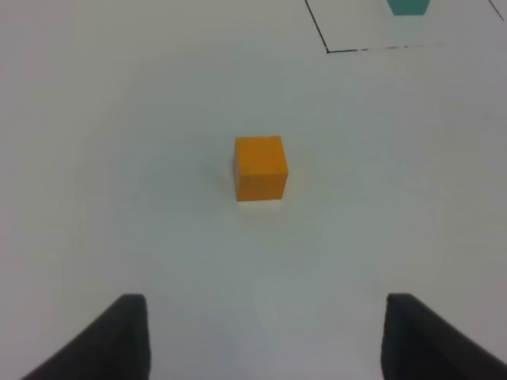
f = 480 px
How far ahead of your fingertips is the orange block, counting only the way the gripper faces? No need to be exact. ~26 centimetres.
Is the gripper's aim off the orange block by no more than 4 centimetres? No.
